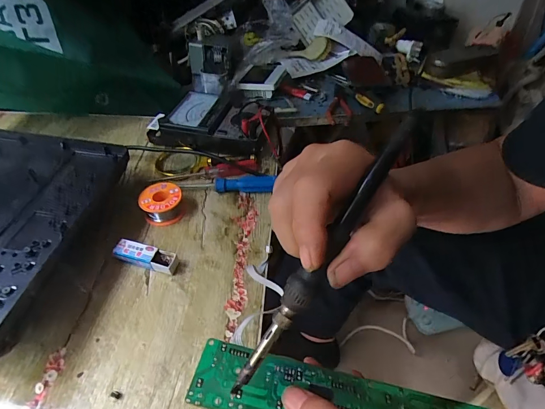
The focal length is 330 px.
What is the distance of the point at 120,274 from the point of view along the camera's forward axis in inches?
15.08

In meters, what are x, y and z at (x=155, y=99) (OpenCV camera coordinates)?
(-0.242, -0.219, 0.689)

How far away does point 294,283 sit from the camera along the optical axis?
0.662ft

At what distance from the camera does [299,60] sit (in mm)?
779

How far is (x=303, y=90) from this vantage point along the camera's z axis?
714 millimetres

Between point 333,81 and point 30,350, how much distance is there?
0.721 m

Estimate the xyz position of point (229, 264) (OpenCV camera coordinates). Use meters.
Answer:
(-0.051, 0.071, 0.392)

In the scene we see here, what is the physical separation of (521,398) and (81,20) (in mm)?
1056

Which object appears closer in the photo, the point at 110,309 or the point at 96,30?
the point at 110,309

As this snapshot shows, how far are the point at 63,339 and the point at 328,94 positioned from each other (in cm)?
63.5

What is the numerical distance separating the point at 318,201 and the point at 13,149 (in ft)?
1.499

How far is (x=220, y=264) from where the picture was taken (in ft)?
1.287

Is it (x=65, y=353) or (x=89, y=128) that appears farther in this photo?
(x=89, y=128)

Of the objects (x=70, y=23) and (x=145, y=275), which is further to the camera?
(x=70, y=23)

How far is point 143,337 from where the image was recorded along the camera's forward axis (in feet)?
1.090

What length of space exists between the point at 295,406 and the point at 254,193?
30.2 cm

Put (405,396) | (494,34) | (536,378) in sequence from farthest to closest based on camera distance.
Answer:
(494,34) → (536,378) → (405,396)

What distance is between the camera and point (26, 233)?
1.174ft

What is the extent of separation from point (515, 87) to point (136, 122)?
974 millimetres

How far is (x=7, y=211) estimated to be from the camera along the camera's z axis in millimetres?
367

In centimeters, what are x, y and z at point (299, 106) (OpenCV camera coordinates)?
(5.4, -19.9, 67.4)

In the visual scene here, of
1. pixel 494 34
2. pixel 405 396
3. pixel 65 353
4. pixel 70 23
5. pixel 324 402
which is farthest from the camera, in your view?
pixel 494 34

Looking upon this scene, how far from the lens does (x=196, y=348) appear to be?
323mm
